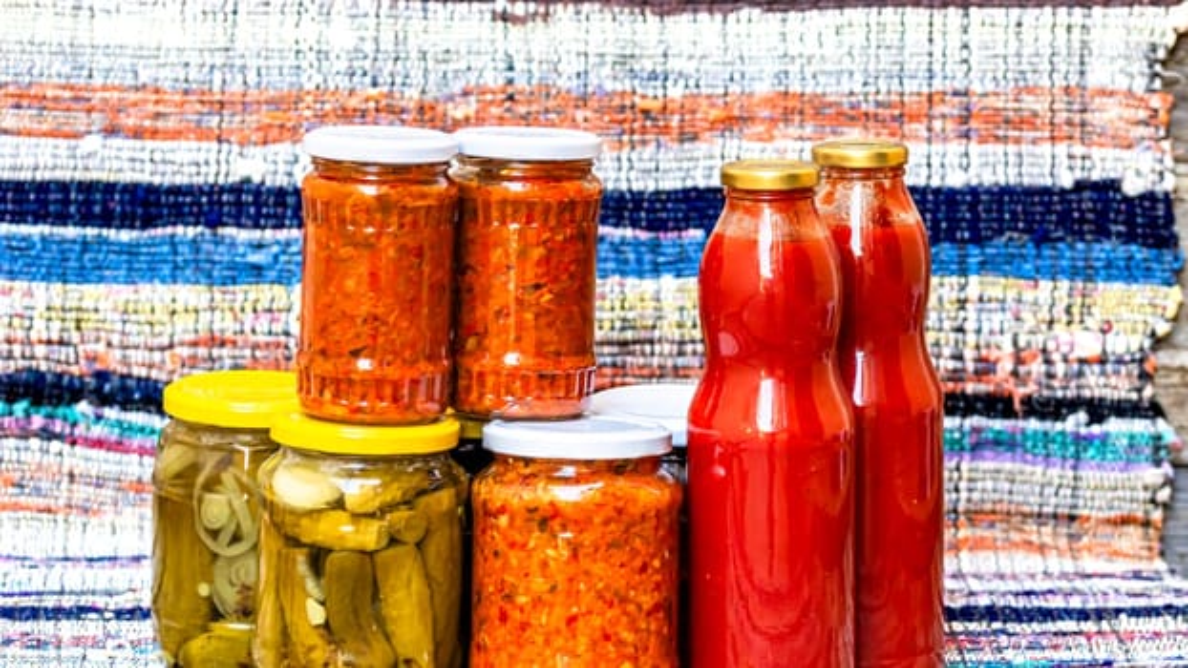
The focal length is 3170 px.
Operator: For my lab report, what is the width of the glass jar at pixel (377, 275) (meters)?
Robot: 0.07
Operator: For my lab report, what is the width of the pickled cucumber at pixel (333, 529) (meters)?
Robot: 0.02
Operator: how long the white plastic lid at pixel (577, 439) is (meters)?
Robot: 0.09
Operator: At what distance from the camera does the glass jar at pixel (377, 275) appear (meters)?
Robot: 1.45
